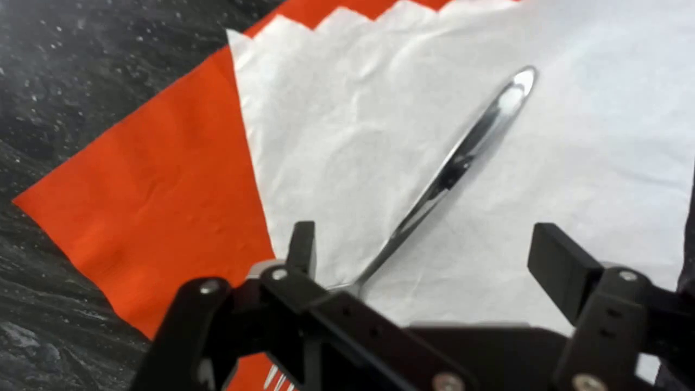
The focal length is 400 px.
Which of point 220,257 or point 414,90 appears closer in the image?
point 414,90

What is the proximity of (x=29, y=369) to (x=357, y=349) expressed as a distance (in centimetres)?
25.3

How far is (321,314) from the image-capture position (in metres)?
0.090

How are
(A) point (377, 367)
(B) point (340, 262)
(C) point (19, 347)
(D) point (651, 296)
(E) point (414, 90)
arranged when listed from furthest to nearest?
1. (C) point (19, 347)
2. (B) point (340, 262)
3. (E) point (414, 90)
4. (D) point (651, 296)
5. (A) point (377, 367)

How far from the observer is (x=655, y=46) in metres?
0.162

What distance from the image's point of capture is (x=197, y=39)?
0.559 feet

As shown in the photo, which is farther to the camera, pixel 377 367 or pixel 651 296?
pixel 651 296

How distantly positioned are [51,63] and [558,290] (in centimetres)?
22.6

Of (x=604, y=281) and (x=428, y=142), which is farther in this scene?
(x=428, y=142)

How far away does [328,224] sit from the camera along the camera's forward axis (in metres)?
0.195

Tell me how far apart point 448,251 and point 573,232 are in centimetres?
5.9

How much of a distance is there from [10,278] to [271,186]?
154 mm

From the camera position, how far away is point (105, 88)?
7.01 inches

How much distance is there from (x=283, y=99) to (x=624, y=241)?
17.3 centimetres

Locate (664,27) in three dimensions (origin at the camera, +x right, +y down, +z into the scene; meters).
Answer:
(0.126, -0.068, 0.160)

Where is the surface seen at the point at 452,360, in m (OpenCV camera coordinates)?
(0.020, 0.032, 0.078)

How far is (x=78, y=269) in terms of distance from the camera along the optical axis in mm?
209

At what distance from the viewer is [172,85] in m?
0.176

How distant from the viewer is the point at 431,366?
7.3 centimetres

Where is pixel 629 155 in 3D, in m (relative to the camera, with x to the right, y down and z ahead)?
(0.123, -0.018, 0.176)

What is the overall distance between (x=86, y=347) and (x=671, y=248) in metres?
0.311

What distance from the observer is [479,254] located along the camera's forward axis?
0.643 ft

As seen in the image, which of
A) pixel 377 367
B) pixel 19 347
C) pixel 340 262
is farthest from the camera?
pixel 19 347
